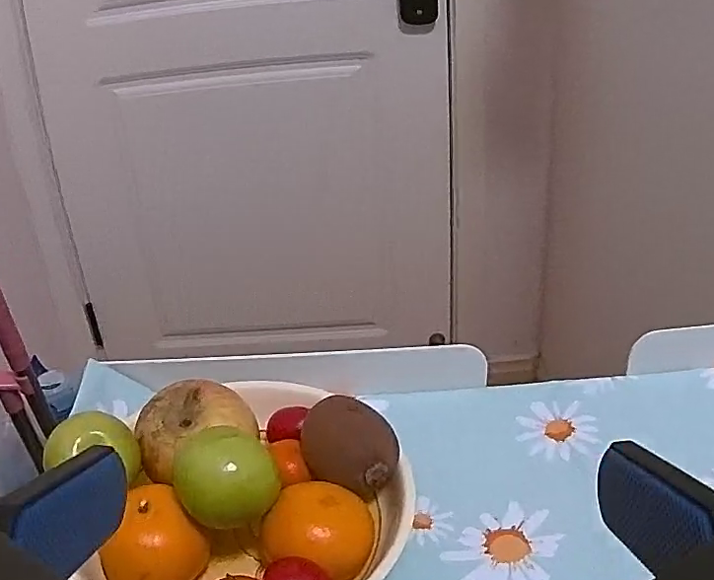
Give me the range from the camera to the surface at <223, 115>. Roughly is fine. approx. 128 cm
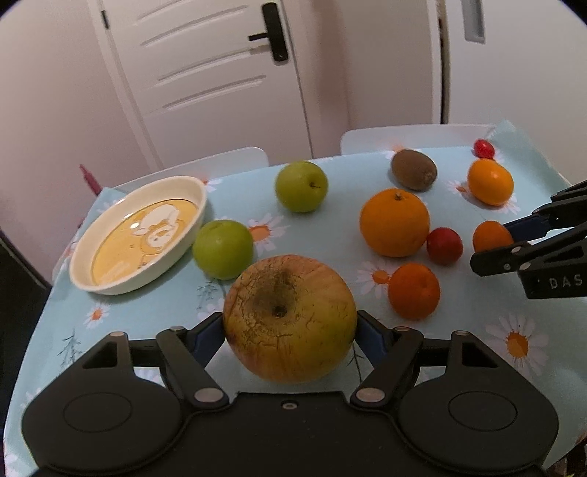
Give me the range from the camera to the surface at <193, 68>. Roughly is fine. approx. 91 cm
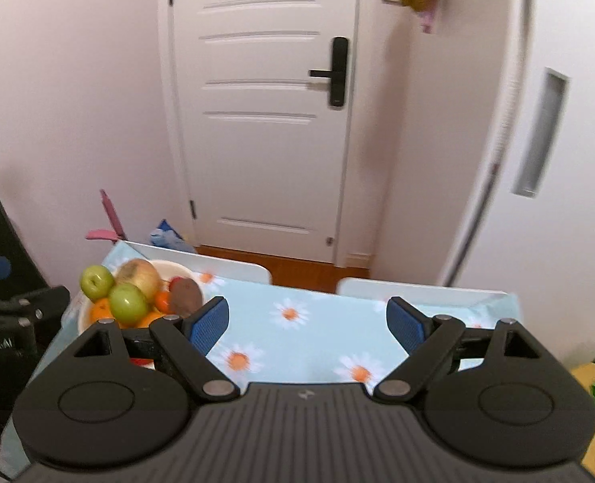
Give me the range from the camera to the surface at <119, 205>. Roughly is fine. approx. 102 cm
